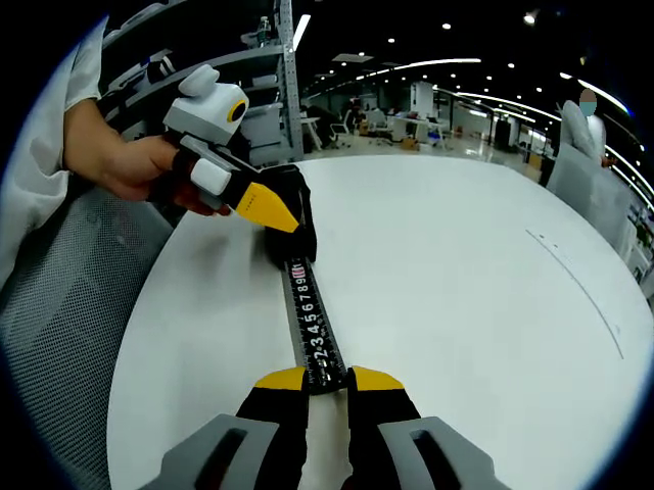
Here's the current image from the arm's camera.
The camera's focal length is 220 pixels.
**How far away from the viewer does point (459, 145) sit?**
~366.8 centimetres.

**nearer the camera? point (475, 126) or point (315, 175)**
Point (315, 175).

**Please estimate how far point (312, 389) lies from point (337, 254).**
~13.7 centimetres.

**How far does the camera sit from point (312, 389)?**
~10.3 centimetres.

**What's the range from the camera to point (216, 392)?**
~11.2 centimetres.

